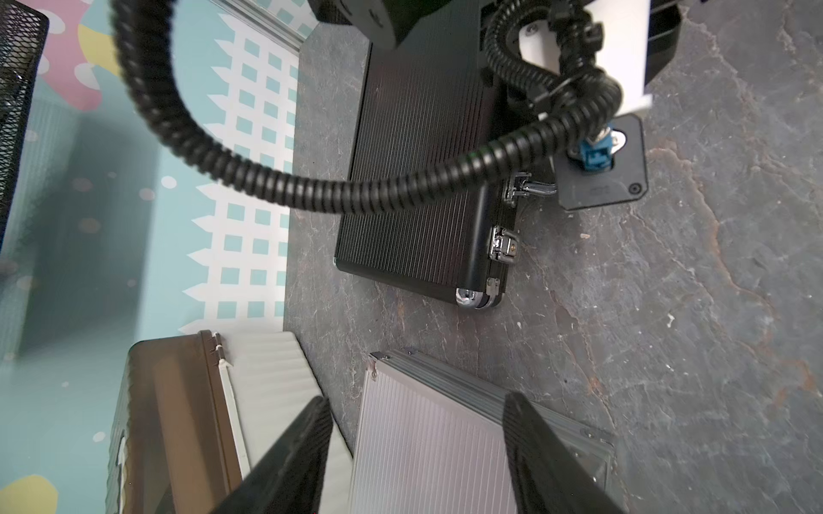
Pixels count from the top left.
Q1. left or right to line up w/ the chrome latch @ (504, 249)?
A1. Pretty sure it's right.

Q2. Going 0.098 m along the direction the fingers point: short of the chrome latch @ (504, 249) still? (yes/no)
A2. yes

